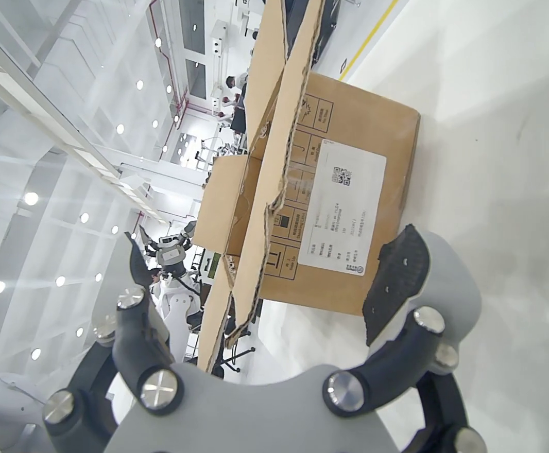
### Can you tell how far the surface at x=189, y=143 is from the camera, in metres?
The camera is separated from the surface at x=189, y=143 by 6.023 m.

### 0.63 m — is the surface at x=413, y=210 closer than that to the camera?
Yes

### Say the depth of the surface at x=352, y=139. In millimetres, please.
Seen from the camera, the surface at x=352, y=139 lies at a depth of 258 mm.

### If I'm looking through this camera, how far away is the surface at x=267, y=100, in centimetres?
Seen from the camera, the surface at x=267, y=100 lies at a depth of 32.2 cm.

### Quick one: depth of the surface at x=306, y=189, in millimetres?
The surface at x=306, y=189 is at a depth of 246 mm.

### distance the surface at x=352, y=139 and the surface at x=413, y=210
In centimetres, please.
From the surface at x=352, y=139 to the surface at x=413, y=210 it is 9.8 cm.

